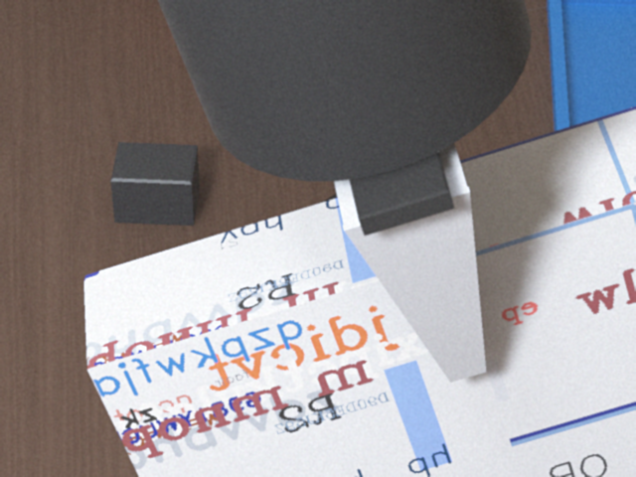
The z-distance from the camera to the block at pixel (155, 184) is 936 mm.
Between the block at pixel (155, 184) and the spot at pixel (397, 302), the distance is 446 mm.
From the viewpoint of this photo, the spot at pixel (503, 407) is 555 mm away.
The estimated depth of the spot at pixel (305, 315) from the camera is 530 mm.
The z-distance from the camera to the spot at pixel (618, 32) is 1051 mm.
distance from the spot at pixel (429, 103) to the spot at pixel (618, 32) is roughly 607 mm
